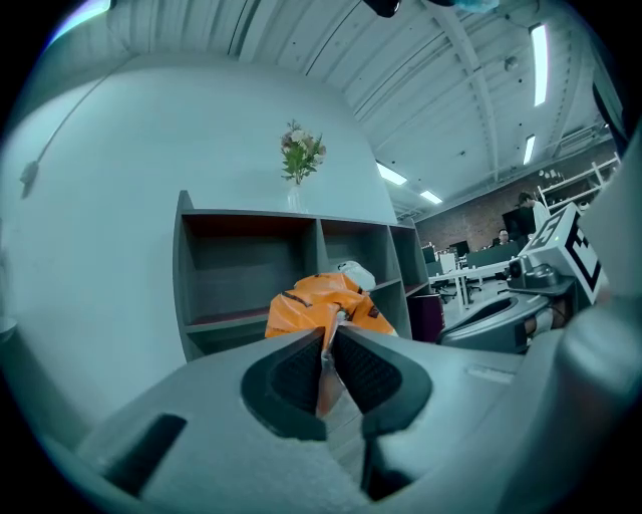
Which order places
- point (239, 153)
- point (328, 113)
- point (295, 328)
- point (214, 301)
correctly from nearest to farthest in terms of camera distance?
1. point (295, 328)
2. point (214, 301)
3. point (239, 153)
4. point (328, 113)

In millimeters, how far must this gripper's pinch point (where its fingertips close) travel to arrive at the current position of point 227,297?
348

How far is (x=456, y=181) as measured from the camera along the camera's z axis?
317.6 cm

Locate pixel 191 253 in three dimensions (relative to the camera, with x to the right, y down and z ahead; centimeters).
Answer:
(-31.0, -0.4, 28.9)

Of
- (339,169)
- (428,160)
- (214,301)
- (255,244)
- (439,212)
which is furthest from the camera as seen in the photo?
(439,212)

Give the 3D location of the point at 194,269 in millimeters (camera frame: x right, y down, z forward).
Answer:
(-313, 35, 302)

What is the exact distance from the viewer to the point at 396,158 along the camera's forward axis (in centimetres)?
245.1

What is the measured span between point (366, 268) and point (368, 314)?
500mm

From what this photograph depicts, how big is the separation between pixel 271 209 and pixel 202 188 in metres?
0.23

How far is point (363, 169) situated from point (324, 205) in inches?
18.66

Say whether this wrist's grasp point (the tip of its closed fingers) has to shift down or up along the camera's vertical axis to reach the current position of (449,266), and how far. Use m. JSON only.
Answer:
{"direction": "down", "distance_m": 0.144}

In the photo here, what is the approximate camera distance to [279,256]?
44.5 cm

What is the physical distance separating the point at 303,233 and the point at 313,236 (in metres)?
0.07

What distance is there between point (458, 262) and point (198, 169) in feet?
10.51

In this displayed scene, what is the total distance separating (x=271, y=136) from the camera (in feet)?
1.80

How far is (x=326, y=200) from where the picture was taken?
0.61m

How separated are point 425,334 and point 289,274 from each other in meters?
0.67

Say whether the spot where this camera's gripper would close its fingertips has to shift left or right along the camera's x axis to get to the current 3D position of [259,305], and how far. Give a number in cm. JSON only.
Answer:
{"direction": "left", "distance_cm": 18.1}

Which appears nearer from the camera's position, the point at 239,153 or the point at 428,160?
the point at 239,153

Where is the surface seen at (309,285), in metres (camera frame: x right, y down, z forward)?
(-0.014, 0.030, 0.146)

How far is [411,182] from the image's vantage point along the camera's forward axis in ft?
10.75

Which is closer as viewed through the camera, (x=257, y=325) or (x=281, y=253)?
(x=257, y=325)

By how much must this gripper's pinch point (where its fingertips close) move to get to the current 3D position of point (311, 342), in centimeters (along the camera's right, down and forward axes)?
(-1.5, 0.2, -2.3)

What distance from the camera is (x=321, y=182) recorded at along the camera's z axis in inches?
24.63

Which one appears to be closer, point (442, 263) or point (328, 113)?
point (328, 113)

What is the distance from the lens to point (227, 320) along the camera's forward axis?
0.765ft

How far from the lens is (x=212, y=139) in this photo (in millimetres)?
410
